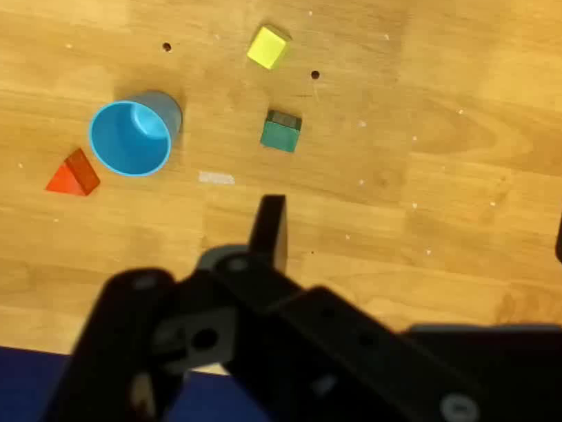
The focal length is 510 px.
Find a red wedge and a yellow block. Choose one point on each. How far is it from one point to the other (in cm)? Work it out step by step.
Red wedge: pixel (73, 175), depth ≈ 55.5 cm
Yellow block: pixel (268, 48), depth ≈ 50.5 cm
Offset across the image ≈ 25.4 cm
Depth offset = 55.5 − 50.5 = 5.0 cm
Straight-line distance = √(offset across the image² + depth offset²) = √(25.4² + 5.0²) = 25.9 cm
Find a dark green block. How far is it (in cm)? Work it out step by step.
Position in the image: (281, 131)
Edges: (263, 126), (298, 135)
Apparent size = √((298 − 263)² + (135 − 126)²) = 36 px
Physical size ≈ 3.7 cm
Depth = focal length × physical size / apparent size = 510 × 3.7 / 36 = 52.4 cm
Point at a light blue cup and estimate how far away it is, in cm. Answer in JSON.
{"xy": [132, 135], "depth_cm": 53.2}
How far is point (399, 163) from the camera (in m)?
0.578
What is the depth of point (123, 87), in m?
0.552
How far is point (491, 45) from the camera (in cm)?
52.5
